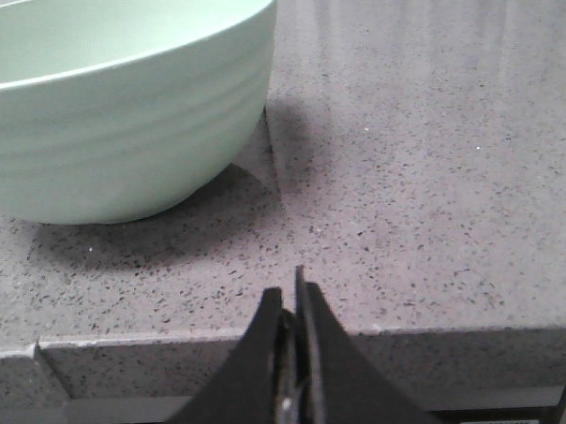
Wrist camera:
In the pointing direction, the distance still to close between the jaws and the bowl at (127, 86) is 7 centimetres.
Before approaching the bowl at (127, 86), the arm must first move 6 centimetres left and 5 centimetres up.
